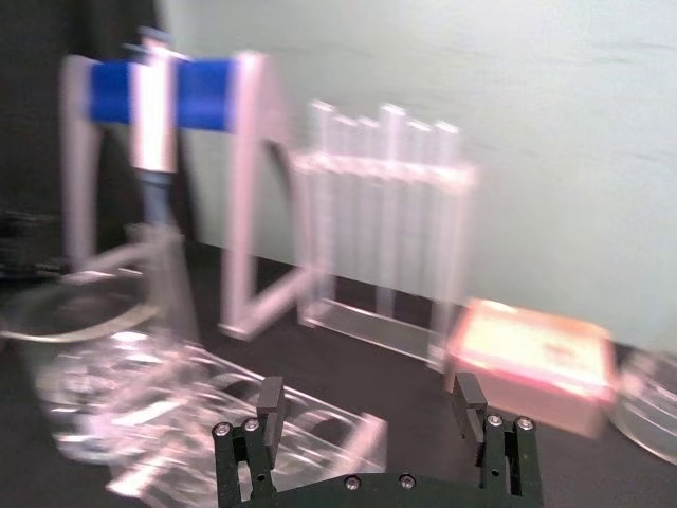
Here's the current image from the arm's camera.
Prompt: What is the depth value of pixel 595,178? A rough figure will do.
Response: Around 25 in.

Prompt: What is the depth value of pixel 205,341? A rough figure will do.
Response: Around 18 in.

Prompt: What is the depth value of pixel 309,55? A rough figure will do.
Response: Around 30 in.

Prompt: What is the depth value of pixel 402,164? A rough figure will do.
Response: Around 14 in.

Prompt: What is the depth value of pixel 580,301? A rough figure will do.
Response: Around 28 in.

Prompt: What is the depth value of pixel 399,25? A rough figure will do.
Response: Around 27 in.

